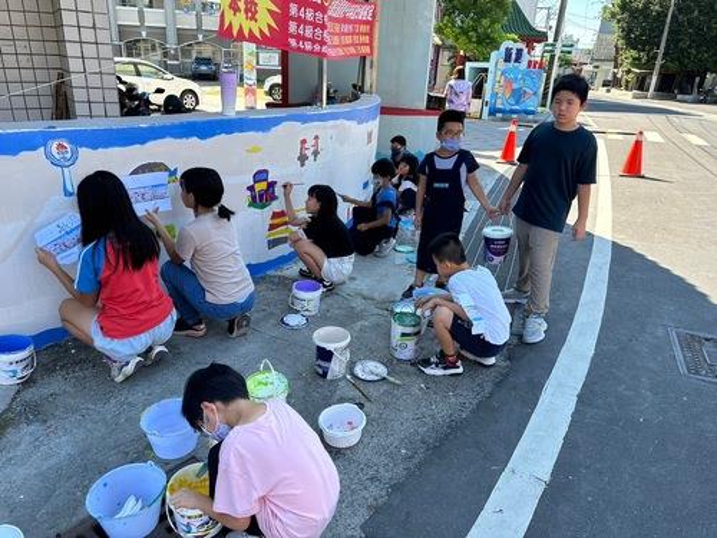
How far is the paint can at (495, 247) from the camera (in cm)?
444.5
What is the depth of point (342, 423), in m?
3.055
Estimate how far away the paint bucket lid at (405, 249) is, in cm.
613.7
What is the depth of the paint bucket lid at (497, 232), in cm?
440.6
